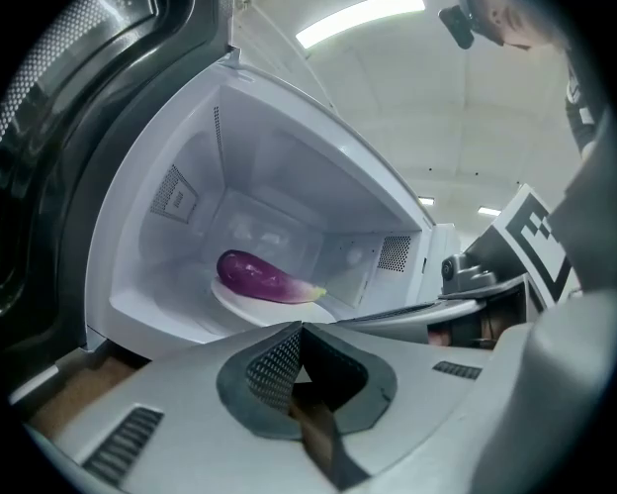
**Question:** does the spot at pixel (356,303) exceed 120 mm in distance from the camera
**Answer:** yep

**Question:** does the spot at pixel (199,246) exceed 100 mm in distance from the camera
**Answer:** yep

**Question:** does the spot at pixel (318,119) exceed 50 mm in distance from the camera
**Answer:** yep

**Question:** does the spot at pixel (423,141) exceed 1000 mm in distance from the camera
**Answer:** yep

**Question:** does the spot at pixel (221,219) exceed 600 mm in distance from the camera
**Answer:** nope

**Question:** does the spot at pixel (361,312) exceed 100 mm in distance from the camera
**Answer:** yep

